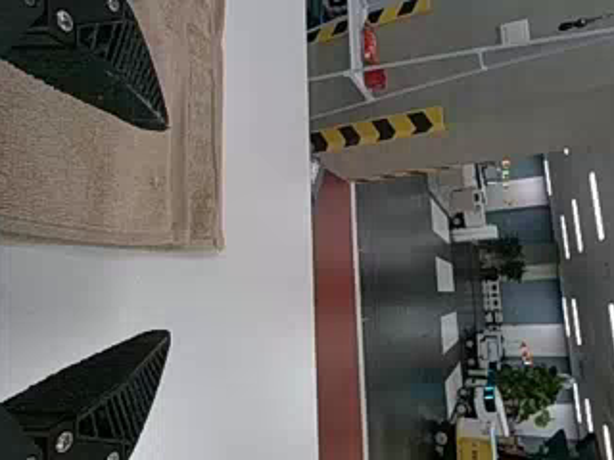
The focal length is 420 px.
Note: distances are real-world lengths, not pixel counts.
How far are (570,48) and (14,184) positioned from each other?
2149 millimetres

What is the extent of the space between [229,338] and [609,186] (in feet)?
26.023

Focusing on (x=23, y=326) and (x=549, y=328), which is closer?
(x=23, y=326)

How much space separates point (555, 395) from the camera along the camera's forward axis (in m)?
7.622

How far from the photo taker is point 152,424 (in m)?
0.265

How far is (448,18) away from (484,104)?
0.511 m

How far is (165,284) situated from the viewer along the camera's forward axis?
0.288 meters

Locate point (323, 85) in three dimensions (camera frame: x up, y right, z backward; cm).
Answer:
(78.6, 9.1, -225.1)

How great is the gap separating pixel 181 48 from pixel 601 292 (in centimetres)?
928.9

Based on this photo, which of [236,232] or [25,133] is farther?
[236,232]

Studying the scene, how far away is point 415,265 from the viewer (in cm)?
490.1

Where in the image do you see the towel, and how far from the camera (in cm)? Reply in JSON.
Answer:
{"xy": [93, 173], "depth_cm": 23.8}

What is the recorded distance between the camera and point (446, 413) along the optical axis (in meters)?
5.745

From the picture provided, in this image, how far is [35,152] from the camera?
0.213 m

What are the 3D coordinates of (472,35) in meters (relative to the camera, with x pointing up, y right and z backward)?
(0.947, 0.807, -1.962)

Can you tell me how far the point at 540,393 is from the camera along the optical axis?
7.595 metres

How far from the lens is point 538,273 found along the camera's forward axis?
1232.6 cm

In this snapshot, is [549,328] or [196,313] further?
[549,328]
